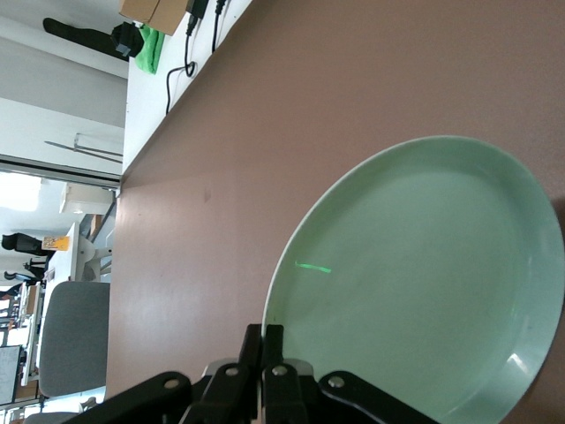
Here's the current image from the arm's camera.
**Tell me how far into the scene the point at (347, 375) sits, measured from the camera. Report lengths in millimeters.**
Close to 112mm.

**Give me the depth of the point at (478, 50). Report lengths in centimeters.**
25.2cm, roughly.

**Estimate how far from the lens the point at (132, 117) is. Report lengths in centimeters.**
It's 114.4cm away.

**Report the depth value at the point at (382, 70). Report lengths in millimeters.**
Roughly 321mm from the viewpoint.

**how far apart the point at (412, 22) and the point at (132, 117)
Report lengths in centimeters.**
That's roughly 106.2cm.

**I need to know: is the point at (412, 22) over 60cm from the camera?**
no

